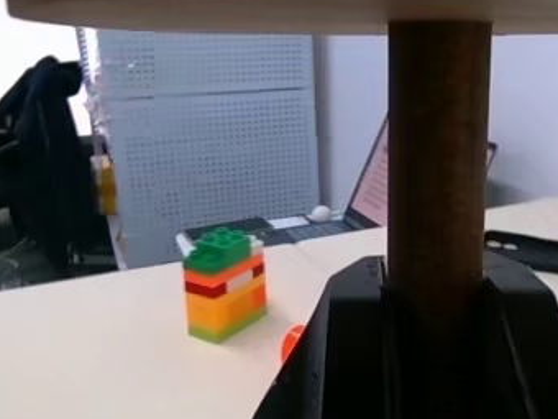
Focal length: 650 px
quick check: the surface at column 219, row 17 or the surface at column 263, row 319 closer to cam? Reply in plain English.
Should be the surface at column 219, row 17.

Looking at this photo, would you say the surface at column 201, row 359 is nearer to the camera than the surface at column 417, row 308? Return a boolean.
False

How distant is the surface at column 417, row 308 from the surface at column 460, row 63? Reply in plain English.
They're about 1.2 inches apart.

